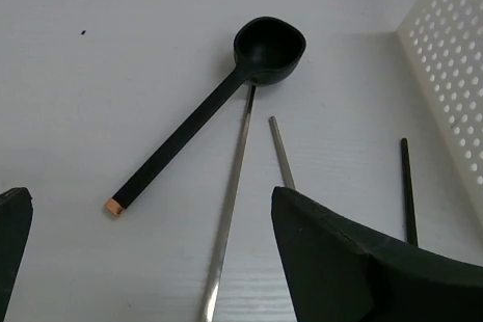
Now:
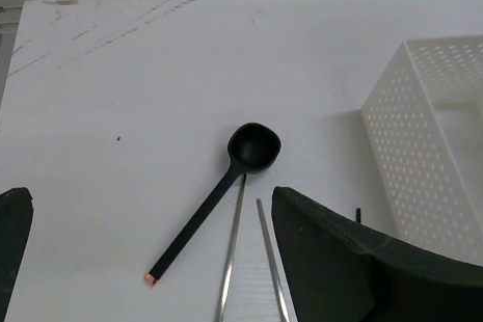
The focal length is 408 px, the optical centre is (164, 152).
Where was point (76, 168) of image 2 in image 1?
[19, 61]
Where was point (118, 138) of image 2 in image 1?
[83, 32]
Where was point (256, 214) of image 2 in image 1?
[268, 137]
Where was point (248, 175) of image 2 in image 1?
[258, 87]
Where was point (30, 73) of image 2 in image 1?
out of view
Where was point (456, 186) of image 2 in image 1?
out of view
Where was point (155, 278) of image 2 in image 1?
[121, 206]
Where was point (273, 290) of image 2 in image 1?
hidden
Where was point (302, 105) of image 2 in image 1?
[325, 19]
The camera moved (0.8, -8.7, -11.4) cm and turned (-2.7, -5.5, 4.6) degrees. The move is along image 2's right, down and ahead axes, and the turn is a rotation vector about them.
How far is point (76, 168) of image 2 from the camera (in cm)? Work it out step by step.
Match in image 1: (19, 61)
Lens distortion: small
Without the rotation = (19, 61) rotated by (2.7, 5.5, -4.6) degrees = (53, 54)
Disparity in y = 54 - 168 = -114 px
Pixels from centre = 54 - 152 = -98 px
Depth = (focal length × move down - pixels from centre × move ahead) / disparity = (408 × (-8.7) - (-98) × (-11.4)) / (-114) = (-3549.6 - 1117.2) / (-114) = -4666.8 / (-114) = 40.9 cm
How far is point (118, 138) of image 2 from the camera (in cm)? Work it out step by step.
Match in image 1: (83, 32)
Lens distortion: small
Without the rotation = (83, 32) rotated by (2.7, 5.5, -4.6) degrees = (112, 18)
Disparity in y = 18 - 138 = -120 px
Pixels from centre = 18 - 152 = -134 px
Depth = (focal length × move down - pixels from centre × move ahead) / disparity = (408 × (-8.7) - (-134) × (-11.4)) / (-120) = (-3549.6 - 1527.6) / (-120) = -5077.2 / (-120) = 42.3 cm
